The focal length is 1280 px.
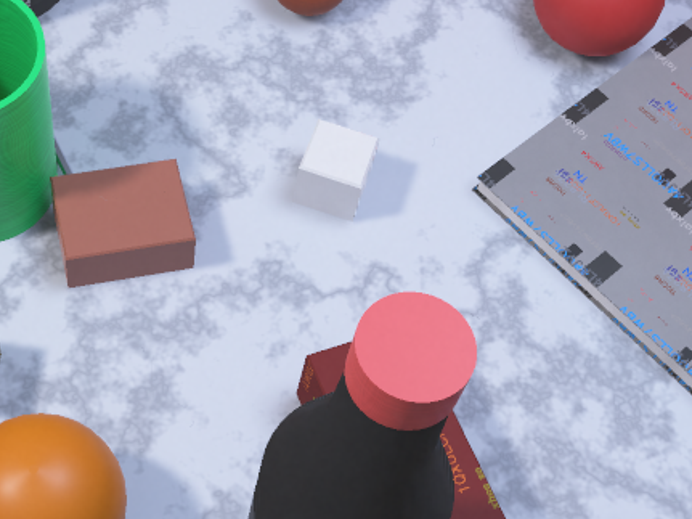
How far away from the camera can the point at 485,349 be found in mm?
580

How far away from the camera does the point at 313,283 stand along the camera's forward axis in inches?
23.03

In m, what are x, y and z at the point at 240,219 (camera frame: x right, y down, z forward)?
(-0.049, -0.019, 0.597)

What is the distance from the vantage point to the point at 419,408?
1.013 feet

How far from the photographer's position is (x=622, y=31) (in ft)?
2.095

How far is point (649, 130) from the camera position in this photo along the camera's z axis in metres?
0.642

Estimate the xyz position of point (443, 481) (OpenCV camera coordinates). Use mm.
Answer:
(28, 65, 376)

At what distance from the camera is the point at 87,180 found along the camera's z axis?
564mm

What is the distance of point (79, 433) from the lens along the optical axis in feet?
1.550

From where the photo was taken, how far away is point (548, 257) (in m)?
0.609

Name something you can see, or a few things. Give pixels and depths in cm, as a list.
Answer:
- bottle (354, 492): 35.4 cm
- block (122, 222): 55.6 cm
